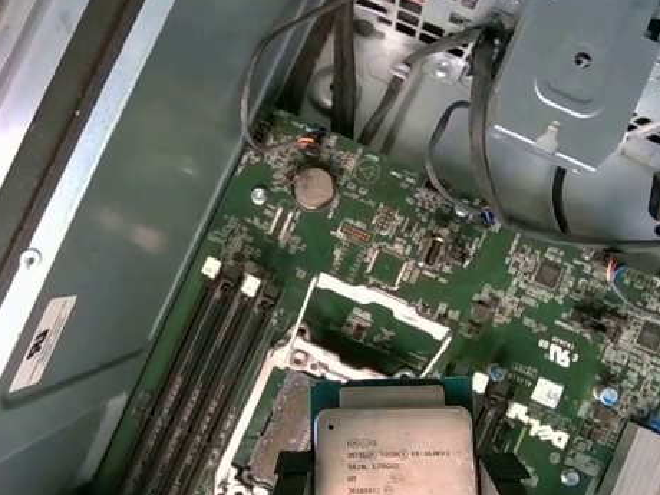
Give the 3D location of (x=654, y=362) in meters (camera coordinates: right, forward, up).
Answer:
(0.160, 0.272, -0.056)

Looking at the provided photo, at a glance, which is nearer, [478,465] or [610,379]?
[478,465]

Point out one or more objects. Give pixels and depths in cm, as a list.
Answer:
- cpu (393, 481): 14.4 cm
- cover (373, 312): 28.0 cm

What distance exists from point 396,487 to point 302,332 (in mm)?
142

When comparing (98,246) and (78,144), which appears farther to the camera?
(98,246)

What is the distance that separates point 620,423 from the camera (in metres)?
0.273

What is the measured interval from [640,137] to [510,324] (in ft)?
0.380

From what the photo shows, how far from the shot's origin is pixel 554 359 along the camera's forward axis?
275mm

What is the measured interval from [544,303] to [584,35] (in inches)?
5.17

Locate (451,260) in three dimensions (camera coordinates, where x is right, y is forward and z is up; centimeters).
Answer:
(6.0, 27.8, -0.6)

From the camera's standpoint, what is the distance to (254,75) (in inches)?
9.93

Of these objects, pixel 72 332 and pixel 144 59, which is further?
pixel 72 332

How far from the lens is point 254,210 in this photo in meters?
0.284

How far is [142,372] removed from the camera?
28.5cm

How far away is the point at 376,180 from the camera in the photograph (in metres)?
0.281

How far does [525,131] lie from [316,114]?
0.429 ft

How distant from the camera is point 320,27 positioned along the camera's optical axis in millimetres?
297

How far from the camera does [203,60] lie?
19.6 centimetres
